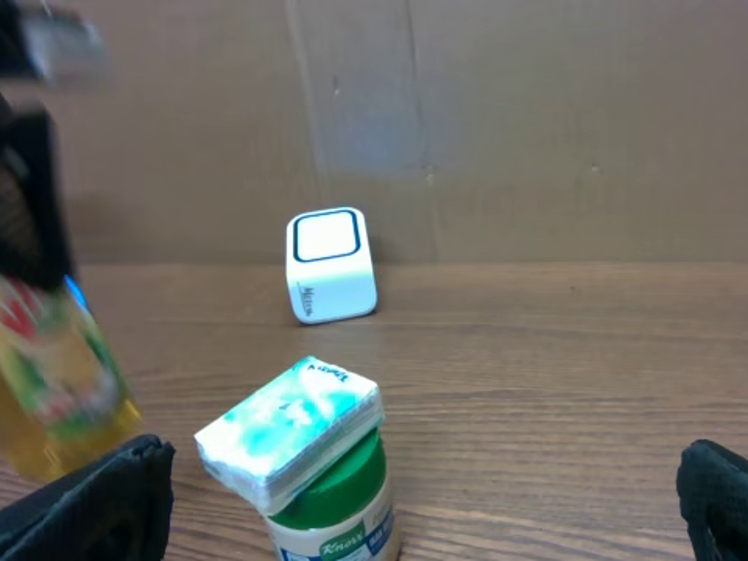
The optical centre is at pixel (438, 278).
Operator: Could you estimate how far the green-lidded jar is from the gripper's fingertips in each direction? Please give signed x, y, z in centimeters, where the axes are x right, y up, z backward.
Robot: -4.8, -7.8, -13.8
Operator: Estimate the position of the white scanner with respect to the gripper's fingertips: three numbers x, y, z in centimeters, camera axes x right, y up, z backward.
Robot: -11.4, 4.6, -43.0
